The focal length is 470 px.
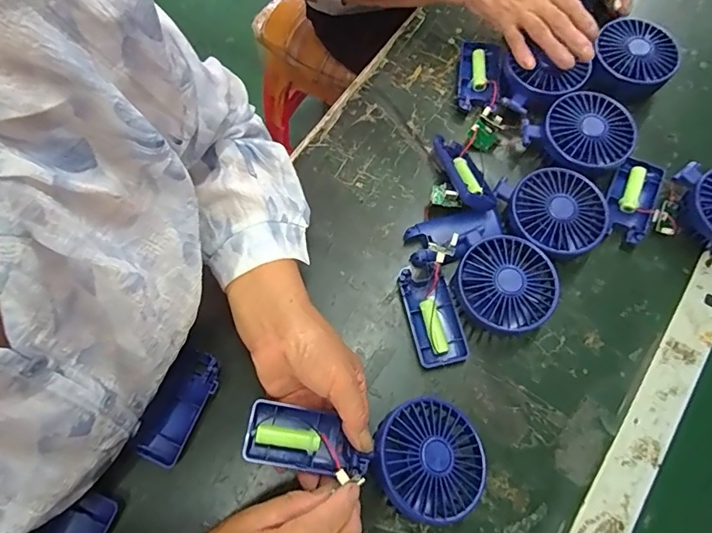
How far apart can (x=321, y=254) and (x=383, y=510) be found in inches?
9.16

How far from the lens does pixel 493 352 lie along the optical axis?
44.2 centimetres

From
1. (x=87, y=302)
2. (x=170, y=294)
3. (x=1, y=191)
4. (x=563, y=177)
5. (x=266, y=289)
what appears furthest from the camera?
(x=563, y=177)

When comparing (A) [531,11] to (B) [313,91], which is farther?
(B) [313,91]

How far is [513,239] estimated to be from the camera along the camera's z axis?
432 mm

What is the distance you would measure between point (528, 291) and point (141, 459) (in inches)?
14.39

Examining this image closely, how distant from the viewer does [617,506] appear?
39.6 cm

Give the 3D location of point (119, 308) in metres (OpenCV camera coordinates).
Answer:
(-0.143, 0.025, 0.282)

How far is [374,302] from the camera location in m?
0.46

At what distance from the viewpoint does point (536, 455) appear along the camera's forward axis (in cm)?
41.2

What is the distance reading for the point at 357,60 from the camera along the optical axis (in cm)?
74.9

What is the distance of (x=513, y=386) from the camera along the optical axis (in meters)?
0.43

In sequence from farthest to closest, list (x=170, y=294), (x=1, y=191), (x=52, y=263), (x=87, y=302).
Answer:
(x=170, y=294) > (x=87, y=302) > (x=52, y=263) > (x=1, y=191)

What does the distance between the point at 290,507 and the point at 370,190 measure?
303 millimetres

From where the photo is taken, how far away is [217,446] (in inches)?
16.09

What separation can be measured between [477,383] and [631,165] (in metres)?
0.28

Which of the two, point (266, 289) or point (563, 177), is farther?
point (563, 177)

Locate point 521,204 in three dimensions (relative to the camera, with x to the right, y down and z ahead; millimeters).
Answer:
(158, -60, 451)

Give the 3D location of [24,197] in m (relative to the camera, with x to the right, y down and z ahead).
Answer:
(-0.153, -0.032, 0.212)

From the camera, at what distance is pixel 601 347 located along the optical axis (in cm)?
44.2

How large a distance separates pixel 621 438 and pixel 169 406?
0.39m

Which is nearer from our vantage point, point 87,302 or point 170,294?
point 87,302

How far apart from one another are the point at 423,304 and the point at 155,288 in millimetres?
237
